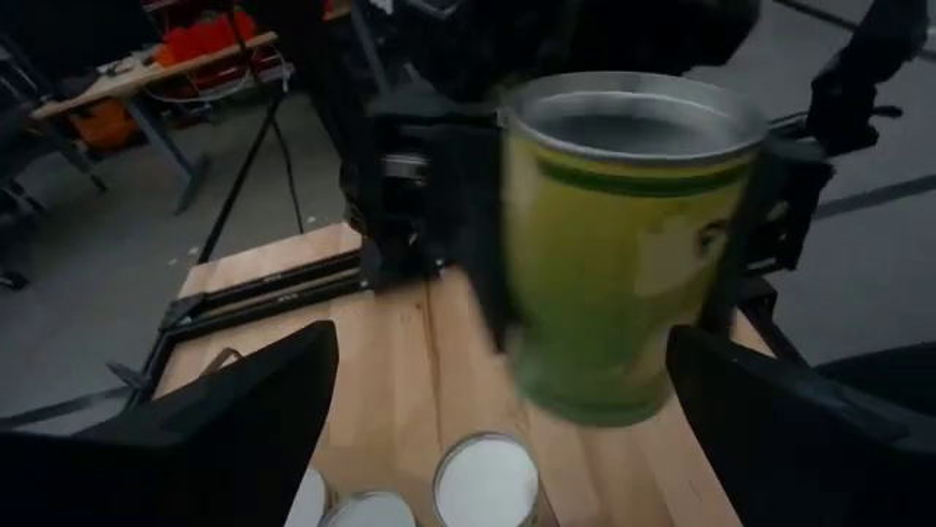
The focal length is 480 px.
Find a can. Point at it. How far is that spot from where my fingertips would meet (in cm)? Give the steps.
Where the fingertips would meet: pixel (515, 350), depth ≈ 11.0 cm
Can: pixel (595, 248), depth ≈ 12.6 cm
Ahead = object depth - fingertip depth = 12.6 - 11.0 = 1.6 cm
Right of the fingertips ≈ 2.3 cm
Down from the fingertips ≈ -2.4 cm
Distance = √(ahead² + right² + down²) = √(1.6² + 2.3² + (-2.4)²) = 3.7 cm
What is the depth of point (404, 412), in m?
0.507
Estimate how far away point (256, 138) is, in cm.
369.1
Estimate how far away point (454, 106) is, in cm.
18.4
